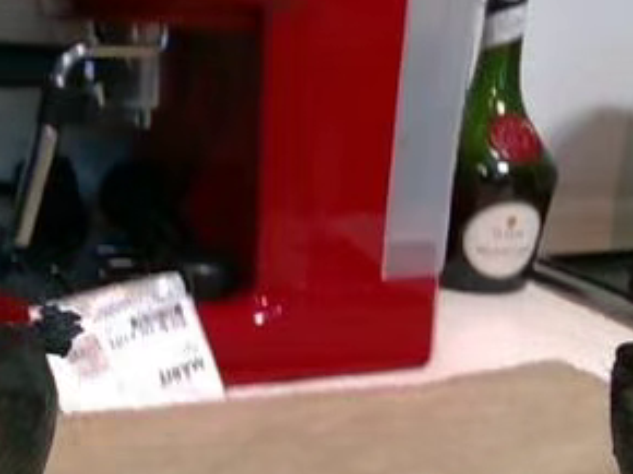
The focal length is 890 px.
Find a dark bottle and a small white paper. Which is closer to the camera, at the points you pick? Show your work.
Dark bottle: at (505, 171), depth ≈ 58.7 cm
Small white paper: at (140, 352), depth ≈ 39.3 cm
Depths: 39.3 < 58.7
Closer to the camera: small white paper
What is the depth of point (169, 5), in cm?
38.3
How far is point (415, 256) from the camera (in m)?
0.452
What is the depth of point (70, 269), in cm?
46.6
